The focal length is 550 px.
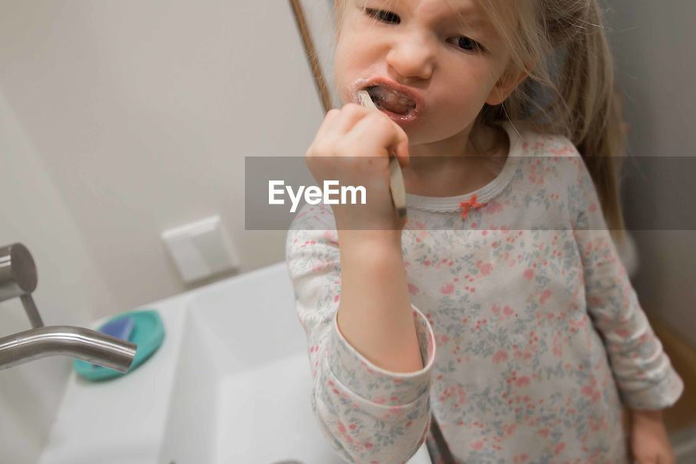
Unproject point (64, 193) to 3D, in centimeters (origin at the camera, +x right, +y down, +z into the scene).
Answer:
(-37, -5, 76)

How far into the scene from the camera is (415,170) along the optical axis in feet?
1.82

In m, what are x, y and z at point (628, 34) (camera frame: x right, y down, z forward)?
(0.50, -0.35, 0.92)

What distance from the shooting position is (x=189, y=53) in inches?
27.6

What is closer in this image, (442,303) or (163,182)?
(442,303)

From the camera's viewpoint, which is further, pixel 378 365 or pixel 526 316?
pixel 526 316

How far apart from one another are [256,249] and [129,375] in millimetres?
252

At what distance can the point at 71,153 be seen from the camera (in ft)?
2.42

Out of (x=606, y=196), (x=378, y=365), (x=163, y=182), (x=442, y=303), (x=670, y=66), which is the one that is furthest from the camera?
(x=670, y=66)

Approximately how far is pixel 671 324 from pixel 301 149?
1098mm

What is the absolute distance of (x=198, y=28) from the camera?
0.69 meters

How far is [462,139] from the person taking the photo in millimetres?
550

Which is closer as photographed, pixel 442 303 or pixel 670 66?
pixel 442 303

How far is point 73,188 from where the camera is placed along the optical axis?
759mm

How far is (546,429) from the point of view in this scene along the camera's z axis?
60cm

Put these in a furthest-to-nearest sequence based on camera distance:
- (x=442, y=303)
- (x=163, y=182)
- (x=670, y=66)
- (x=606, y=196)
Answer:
1. (x=670, y=66)
2. (x=163, y=182)
3. (x=606, y=196)
4. (x=442, y=303)

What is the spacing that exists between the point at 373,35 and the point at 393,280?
19cm

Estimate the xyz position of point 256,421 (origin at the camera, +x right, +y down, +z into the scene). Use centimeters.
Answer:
(-11, 24, 72)

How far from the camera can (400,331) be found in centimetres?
40

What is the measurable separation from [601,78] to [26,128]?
2.26ft

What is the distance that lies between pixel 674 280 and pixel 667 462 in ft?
2.51

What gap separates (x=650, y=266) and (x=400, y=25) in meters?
1.16

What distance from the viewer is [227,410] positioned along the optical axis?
0.75 m
